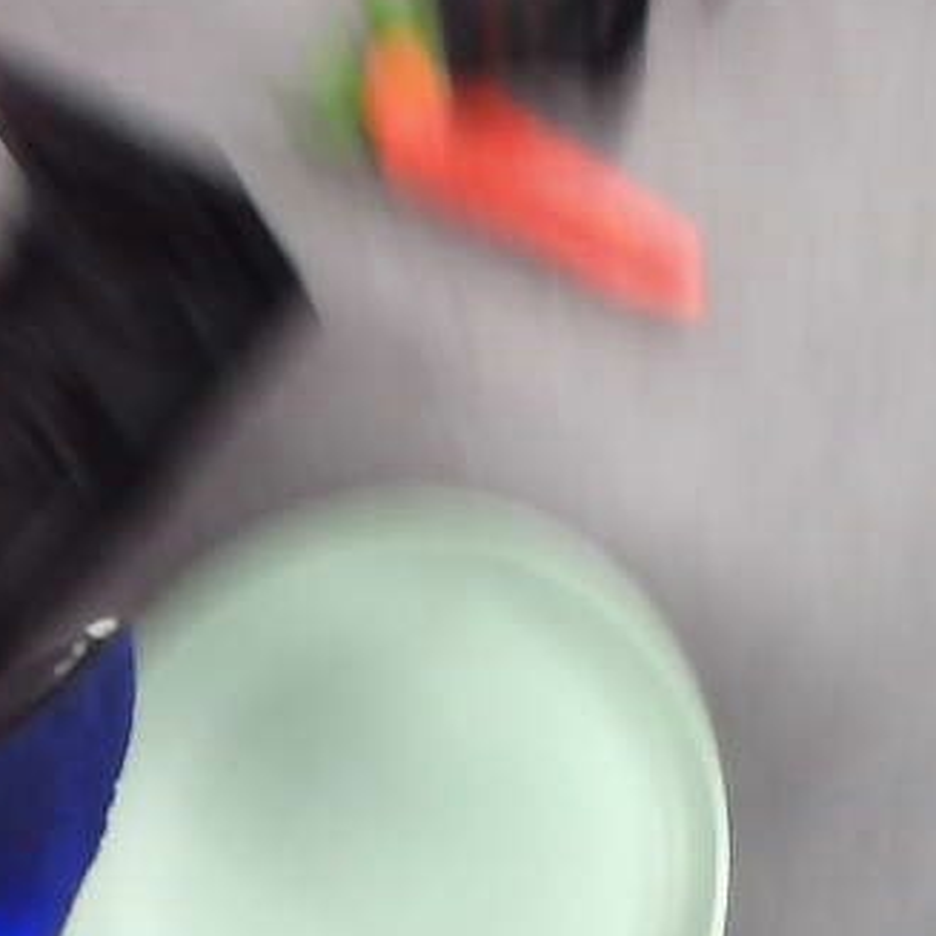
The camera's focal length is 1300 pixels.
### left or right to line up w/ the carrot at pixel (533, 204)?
left

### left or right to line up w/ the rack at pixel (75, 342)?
left

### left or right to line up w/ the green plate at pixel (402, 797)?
left

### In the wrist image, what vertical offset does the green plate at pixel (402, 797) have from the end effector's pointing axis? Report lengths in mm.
down: 180

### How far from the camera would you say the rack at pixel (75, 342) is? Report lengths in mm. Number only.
456

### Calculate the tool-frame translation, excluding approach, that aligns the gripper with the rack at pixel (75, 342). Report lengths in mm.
left: 176, then down: 70

